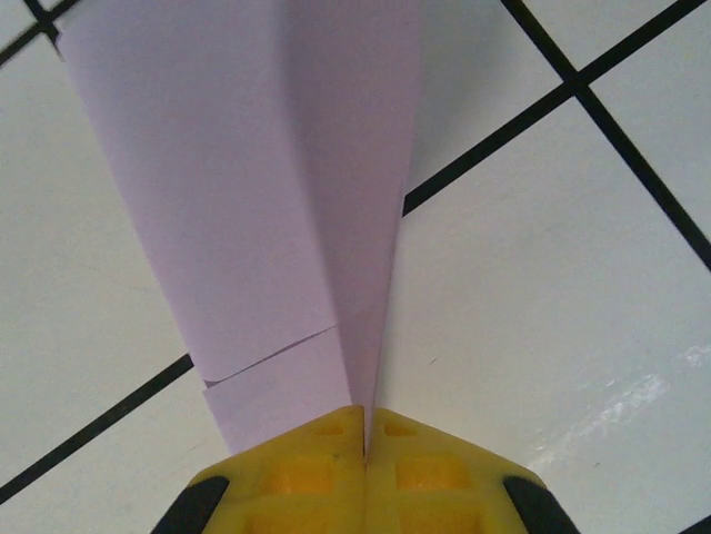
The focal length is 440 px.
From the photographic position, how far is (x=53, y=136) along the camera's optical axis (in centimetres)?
12.1

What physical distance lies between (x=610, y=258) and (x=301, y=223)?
0.07 meters

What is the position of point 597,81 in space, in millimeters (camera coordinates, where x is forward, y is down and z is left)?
(103, -45, -58)

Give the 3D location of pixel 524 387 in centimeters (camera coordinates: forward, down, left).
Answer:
(10.6, 2.8, -4.1)

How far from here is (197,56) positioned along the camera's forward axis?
11.5 centimetres

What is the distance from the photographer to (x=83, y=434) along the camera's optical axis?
4.73 inches

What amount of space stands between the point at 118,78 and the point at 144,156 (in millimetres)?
24

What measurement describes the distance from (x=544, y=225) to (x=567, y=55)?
4.1 cm

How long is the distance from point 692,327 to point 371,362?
0.07m

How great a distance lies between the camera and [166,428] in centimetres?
11.7

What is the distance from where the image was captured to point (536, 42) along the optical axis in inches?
4.14

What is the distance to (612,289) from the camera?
0.10 metres

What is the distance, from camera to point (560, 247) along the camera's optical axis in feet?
0.34

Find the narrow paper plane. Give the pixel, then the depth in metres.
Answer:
(266,200), 0.111 metres

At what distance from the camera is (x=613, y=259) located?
0.338 feet

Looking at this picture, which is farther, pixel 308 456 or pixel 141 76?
pixel 141 76

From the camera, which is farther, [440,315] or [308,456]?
[440,315]
